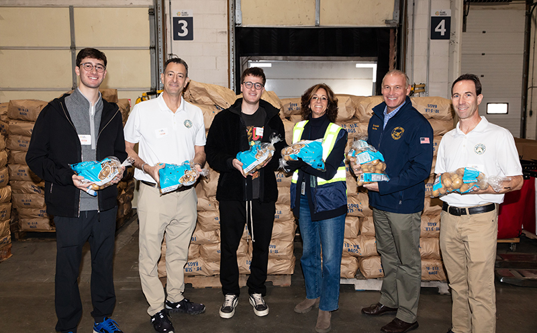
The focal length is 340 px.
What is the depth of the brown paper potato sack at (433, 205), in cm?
334.2
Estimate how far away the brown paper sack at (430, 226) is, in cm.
337.0
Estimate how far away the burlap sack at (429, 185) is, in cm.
332.6
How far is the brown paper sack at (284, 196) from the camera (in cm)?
344.9
